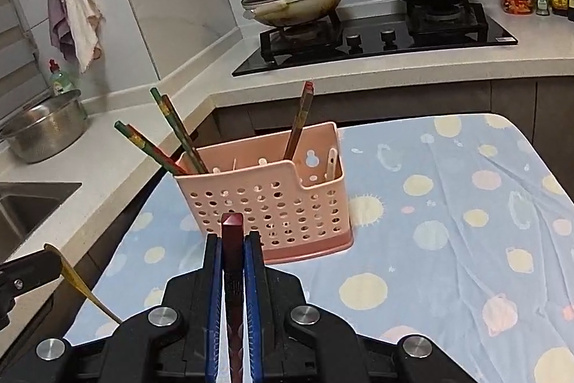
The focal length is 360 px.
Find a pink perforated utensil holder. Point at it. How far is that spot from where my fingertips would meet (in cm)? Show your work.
Where the fingertips would meet: pixel (237, 256), depth: about 12.9 cm
Pink perforated utensil holder: pixel (298, 210), depth: about 40.0 cm
Forward = object depth - fingertip depth = 40.0 - 12.9 = 27.1 cm
Right of the fingertips: about 7.0 cm
Down from the fingertips: about 2.5 cm
Distance = sqrt(forward^2 + right^2 + down^2) = sqrt(27.1^2 + 7.0^2 + 2.5^2) = 28.1 cm
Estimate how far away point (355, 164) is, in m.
0.562
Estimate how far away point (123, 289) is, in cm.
46.5
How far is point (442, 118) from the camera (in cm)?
55.6
